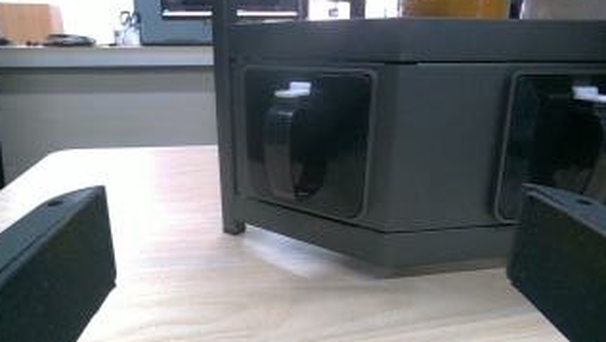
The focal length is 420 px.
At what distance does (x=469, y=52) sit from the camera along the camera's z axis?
0.688ft

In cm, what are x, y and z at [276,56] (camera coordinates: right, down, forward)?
(-1.5, -6.4, 23.3)

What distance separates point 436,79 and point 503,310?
125 mm

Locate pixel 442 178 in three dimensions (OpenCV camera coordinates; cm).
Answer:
(7.3, 0.4, 22.7)

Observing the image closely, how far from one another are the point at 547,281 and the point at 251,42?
0.644ft

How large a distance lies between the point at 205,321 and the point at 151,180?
0.777 ft

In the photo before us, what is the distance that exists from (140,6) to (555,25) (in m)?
1.850

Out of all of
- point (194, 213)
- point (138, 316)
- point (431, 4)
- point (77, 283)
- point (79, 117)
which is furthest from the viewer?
point (79, 117)

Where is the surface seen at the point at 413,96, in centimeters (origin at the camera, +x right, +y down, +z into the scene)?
(5.3, -3.6, 20.8)

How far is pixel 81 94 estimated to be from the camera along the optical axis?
4.699ft

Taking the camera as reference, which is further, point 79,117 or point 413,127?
point 79,117

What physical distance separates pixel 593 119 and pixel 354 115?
0.390 feet

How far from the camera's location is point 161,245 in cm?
27.8

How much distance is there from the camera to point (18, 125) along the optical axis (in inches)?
55.05

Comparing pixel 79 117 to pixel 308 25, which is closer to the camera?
pixel 308 25

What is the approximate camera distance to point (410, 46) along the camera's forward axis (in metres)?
0.200

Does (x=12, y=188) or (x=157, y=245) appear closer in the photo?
(x=157, y=245)

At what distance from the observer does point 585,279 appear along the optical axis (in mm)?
79

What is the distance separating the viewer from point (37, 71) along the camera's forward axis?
136.7cm

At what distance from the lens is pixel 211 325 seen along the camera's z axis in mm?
201

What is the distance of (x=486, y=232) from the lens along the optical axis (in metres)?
0.243

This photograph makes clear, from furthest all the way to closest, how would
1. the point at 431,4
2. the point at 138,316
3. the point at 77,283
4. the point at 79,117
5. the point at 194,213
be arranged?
the point at 79,117 → the point at 194,213 → the point at 431,4 → the point at 138,316 → the point at 77,283

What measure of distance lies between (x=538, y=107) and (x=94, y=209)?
0.221 metres
